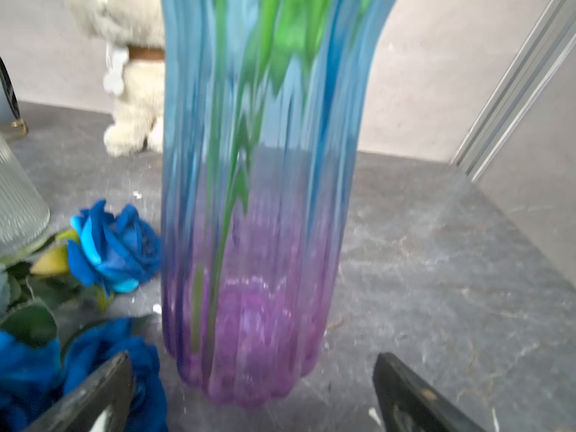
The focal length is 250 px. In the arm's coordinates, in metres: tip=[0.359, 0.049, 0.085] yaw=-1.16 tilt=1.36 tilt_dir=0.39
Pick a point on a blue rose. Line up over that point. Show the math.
Blue rose: at (112, 245)
Going straight down, the gripper lands at: (246, 424)
Error right in the picture ≈ -0.096 m
Error up in the picture ≈ 0.076 m
Picture right, in the arm's axes = (cos(yaw), sin(yaw)) = (cos(-1.16), sin(-1.16)) = (0.399, -0.917)
Picture up, in the arm's axes = (-sin(yaw), cos(yaw)) = (0.917, 0.399)
Move = error right × picture right + error up × picture up = -0.096 × (0.399, -0.917) + 0.076 × (0.917, 0.399) = (0.031, 0.118) m
Goal = tip + move = (0.359, 0.049) + (0.031, 0.118) = (0.390, 0.167) m
Length of the move = √(0.031² + 0.118²) = 0.122 m
Lined up before the move (within 0.02 m)? 0.122 ≥ 0.02, so no
